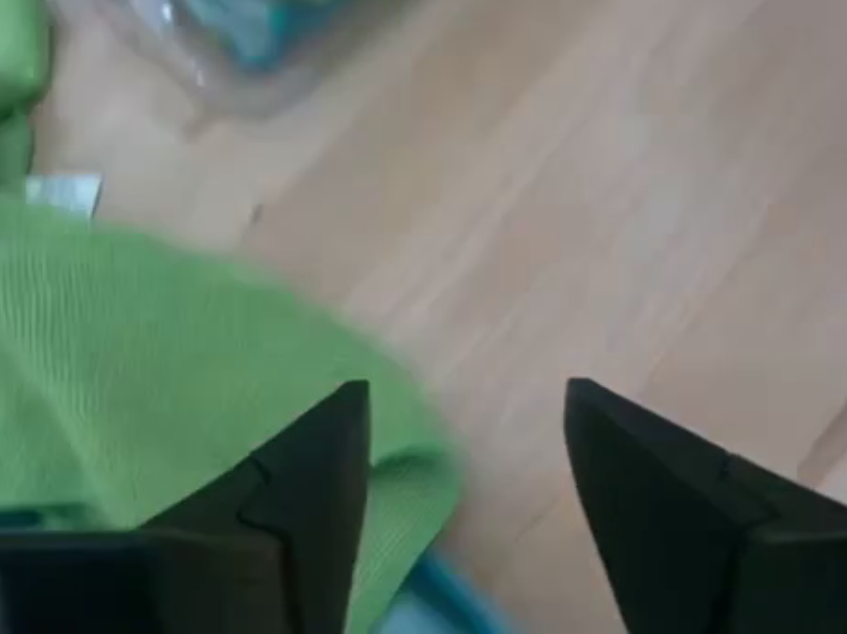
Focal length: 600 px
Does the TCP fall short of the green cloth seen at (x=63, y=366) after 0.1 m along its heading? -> No.
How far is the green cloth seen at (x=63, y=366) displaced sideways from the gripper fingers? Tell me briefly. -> Around 0.100 m to the left.
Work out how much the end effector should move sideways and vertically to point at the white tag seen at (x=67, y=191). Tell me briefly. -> Approximately 0.150 m to the left and 0.017 m up.
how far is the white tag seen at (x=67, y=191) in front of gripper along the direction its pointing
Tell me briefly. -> Approximately 0.142 m.
